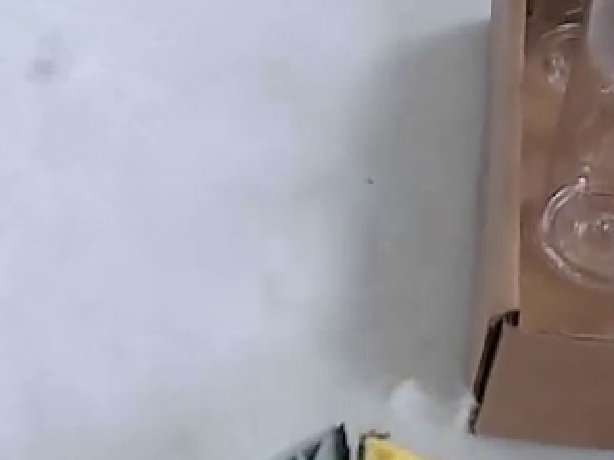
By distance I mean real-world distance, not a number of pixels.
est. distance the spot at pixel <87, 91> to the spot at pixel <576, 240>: 0.184 metres
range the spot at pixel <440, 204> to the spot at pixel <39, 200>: 0.133 metres
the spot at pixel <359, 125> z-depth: 0.315 metres
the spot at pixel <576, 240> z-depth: 0.285 metres
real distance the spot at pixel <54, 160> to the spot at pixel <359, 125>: 0.106 metres
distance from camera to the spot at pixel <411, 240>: 0.285 metres
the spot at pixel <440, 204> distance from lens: 0.293 metres
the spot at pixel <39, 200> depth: 0.303 metres
